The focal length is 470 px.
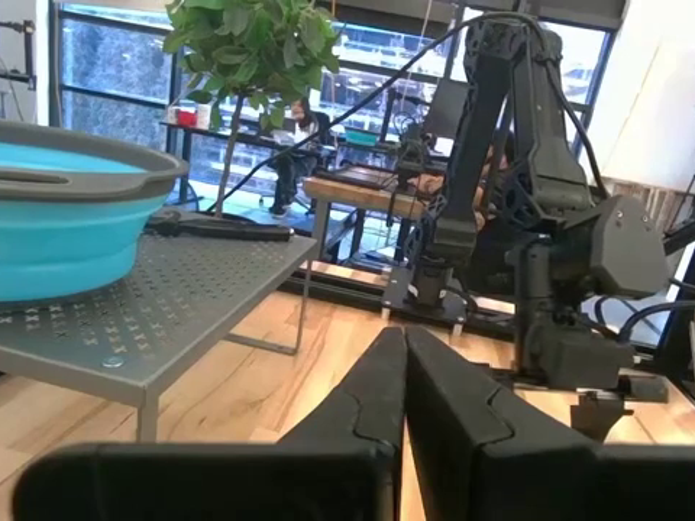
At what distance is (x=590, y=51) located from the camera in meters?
3.894

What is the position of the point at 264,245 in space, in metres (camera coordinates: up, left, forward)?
(0.014, 0.079, 0.454)

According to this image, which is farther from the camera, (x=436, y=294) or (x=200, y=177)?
(x=200, y=177)

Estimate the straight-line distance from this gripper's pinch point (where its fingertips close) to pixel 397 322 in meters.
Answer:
0.577

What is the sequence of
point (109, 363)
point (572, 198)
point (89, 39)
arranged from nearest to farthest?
point (109, 363) → point (572, 198) → point (89, 39)

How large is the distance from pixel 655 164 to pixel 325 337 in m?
4.067

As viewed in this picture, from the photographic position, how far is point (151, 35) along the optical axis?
14.386 ft

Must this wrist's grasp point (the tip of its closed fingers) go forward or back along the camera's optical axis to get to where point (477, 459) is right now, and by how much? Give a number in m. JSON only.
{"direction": "back", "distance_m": 0.051}

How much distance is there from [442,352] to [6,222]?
0.212 m

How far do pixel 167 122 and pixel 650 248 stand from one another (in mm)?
4311

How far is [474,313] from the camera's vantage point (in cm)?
69.9

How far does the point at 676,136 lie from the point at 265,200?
338.2 centimetres

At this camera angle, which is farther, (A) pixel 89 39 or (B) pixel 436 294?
(A) pixel 89 39

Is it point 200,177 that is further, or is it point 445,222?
point 200,177

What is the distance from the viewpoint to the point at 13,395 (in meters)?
0.394

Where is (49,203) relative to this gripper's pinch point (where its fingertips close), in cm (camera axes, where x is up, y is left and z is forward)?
(4.5, 14.6, 10.3)

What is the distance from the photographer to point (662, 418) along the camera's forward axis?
52.7cm

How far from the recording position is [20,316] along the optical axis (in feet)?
0.815

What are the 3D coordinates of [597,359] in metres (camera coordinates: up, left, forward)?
(-0.076, -0.190, 0.347)

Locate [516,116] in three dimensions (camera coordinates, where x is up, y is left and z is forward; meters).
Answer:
(0.142, -0.166, 0.455)

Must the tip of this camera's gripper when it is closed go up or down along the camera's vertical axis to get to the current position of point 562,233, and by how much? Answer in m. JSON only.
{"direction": "up", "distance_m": 0.042}

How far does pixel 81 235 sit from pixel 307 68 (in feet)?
1.347

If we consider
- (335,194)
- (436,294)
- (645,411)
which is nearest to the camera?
(645,411)

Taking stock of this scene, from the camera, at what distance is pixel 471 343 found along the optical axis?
646 millimetres

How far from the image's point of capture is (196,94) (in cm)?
58.5

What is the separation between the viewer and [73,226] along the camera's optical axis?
0.232 meters

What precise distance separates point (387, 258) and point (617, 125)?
2246 millimetres
